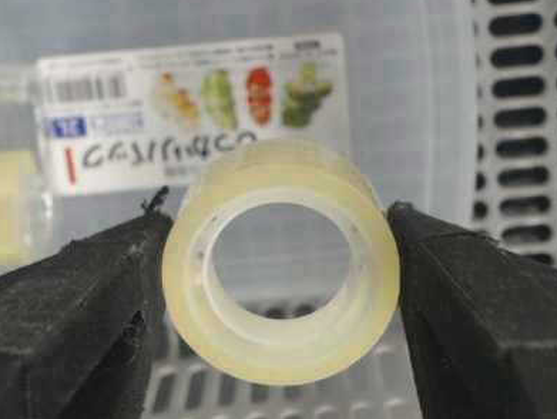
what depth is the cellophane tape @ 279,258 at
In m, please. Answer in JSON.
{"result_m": 0.358}
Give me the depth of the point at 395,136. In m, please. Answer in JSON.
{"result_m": 0.344}
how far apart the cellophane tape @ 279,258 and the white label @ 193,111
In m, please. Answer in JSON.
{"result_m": 0.067}
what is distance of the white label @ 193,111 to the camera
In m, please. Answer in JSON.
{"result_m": 0.343}
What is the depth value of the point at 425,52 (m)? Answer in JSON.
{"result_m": 0.335}
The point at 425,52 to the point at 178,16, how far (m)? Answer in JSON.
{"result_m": 0.092}
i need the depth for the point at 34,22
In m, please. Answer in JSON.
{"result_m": 0.337}
